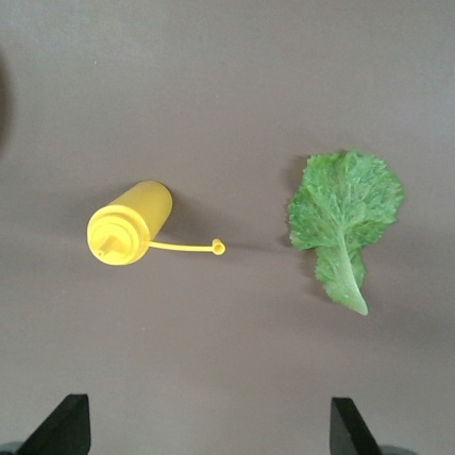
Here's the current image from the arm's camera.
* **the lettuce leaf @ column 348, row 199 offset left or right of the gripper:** 12.4 centimeters right
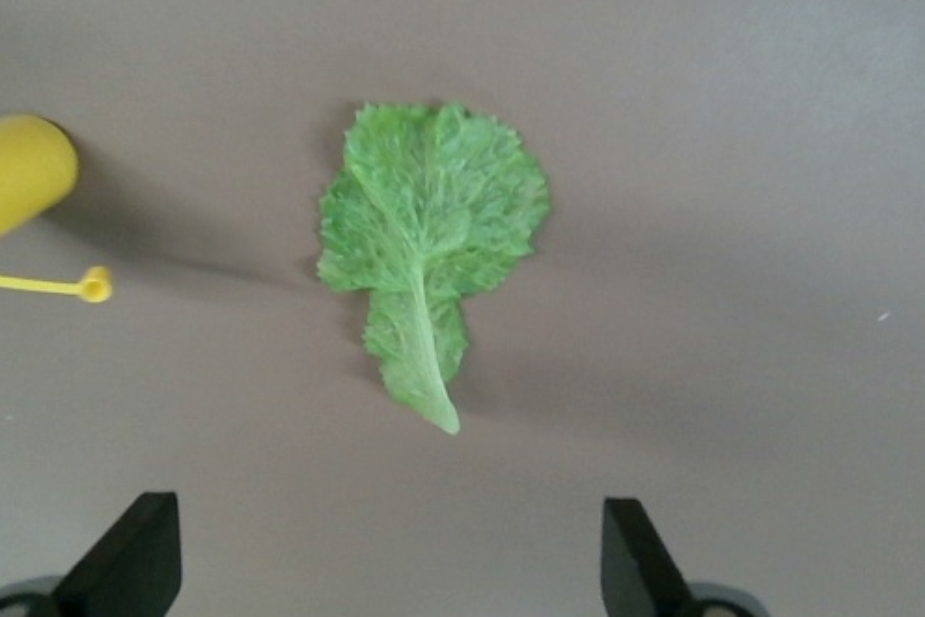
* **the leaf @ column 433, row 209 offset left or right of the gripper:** 0.7 centimeters right
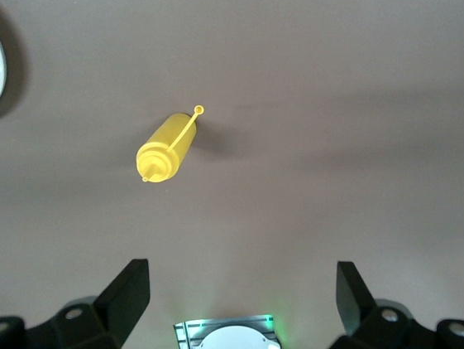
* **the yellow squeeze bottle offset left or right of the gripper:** 10.4 centimeters left
